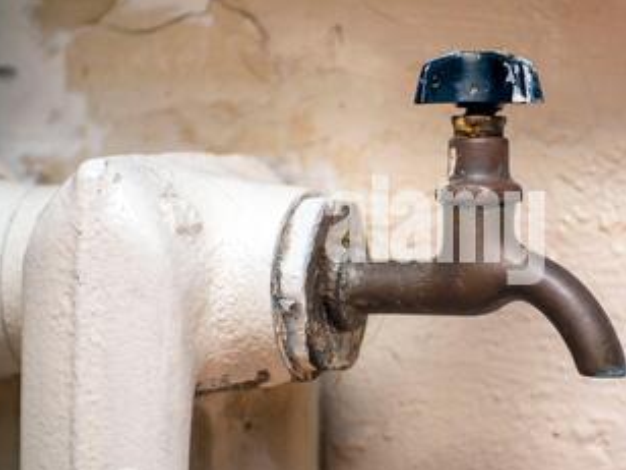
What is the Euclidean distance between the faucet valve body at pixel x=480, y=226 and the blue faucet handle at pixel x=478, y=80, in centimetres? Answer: I'd say 5.9 cm.
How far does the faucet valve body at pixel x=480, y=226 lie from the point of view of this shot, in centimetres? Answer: 54.3 cm from the camera.
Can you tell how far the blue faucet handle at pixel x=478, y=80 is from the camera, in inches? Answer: Depth: 20.3 in.
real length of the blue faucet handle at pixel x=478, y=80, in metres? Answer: Around 0.044 m long.
